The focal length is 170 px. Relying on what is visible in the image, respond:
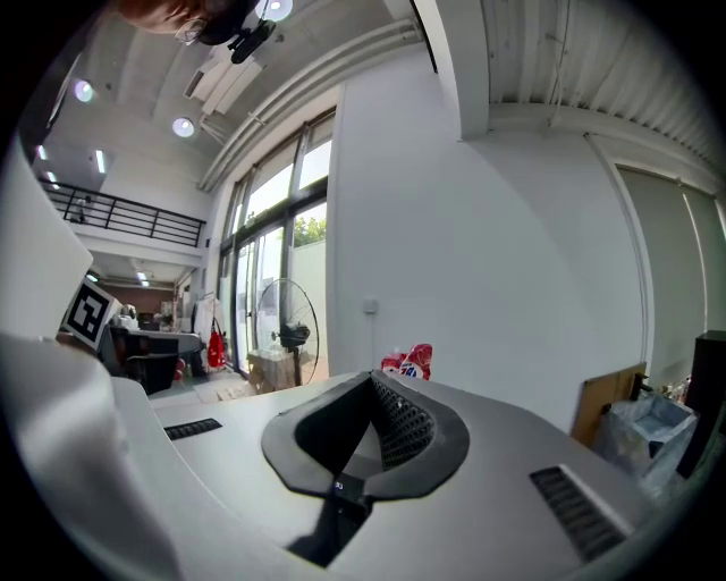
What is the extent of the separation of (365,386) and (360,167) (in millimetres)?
1607

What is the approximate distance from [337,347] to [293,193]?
2.14 meters

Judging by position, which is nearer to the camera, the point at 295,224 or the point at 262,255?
the point at 295,224

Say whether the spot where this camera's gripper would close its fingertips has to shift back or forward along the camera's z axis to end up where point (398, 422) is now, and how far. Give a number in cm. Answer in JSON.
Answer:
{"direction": "back", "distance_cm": 2.6}

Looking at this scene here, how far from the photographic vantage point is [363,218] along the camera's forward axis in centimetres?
121.2

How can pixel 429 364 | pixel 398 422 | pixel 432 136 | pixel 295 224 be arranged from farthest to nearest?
pixel 295 224, pixel 432 136, pixel 429 364, pixel 398 422

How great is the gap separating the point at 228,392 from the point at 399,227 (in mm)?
1994

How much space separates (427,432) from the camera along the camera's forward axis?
0.199 ft

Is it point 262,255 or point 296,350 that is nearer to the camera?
point 296,350

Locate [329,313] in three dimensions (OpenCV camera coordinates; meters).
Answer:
(-0.301, 0.190, 1.277)

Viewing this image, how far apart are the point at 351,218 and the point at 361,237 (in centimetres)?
20.2

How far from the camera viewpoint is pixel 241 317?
8.340ft

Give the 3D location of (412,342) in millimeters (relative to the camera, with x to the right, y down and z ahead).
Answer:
(261, 322, 990)

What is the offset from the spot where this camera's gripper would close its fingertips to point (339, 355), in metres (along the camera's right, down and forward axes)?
(-0.210, 0.443, 1.103)

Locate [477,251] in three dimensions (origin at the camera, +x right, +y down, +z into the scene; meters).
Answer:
(0.610, -0.212, 0.865)

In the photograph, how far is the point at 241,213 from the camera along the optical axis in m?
2.90

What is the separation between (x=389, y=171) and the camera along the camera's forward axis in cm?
114.9

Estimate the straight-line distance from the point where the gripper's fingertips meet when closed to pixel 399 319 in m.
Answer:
0.96

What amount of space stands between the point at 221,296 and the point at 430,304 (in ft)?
13.61

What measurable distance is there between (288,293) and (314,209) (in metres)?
1.07

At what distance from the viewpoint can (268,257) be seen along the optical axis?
90.13 inches

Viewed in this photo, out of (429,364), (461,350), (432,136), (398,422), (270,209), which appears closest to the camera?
(398,422)

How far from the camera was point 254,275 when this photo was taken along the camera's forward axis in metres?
2.40

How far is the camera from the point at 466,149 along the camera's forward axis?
2.949ft

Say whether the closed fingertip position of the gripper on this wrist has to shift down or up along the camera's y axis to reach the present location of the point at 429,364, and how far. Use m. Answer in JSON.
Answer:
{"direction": "down", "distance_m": 0.201}

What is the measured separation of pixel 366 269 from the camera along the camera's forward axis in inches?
45.89

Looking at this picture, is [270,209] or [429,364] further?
[270,209]
